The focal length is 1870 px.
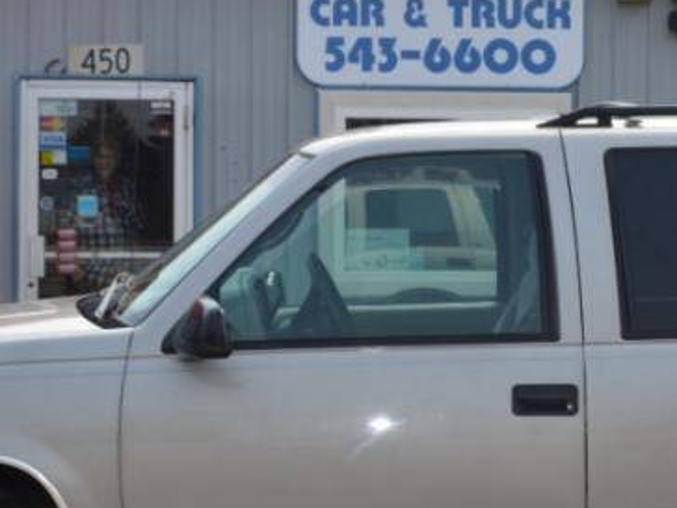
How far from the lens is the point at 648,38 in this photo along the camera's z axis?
12.2 meters

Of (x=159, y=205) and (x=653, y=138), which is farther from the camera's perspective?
(x=159, y=205)

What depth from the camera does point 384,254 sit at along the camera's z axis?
5386mm

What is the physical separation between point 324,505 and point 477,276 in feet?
2.53

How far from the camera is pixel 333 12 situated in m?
12.2

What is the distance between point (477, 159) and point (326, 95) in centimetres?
698

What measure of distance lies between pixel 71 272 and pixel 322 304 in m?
7.27

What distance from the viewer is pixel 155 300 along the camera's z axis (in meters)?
5.35

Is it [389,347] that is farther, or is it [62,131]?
[62,131]

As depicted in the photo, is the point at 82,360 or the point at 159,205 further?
the point at 159,205

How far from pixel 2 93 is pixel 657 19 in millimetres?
4284

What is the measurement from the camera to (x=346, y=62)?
12.3 metres

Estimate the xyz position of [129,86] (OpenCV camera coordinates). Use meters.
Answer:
(-1.34, -1.08, 12.31)

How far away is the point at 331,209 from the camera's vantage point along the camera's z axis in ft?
17.9

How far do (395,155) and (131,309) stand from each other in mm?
874

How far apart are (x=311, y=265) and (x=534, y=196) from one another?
0.66 m

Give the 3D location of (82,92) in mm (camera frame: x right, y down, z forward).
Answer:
(-1644, -1045, 12341)

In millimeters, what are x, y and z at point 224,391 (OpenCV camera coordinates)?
(-310, 376, 5164)

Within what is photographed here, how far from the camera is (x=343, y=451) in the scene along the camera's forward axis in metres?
5.13

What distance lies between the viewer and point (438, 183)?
17.8 feet

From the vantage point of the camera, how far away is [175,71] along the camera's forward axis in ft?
40.4
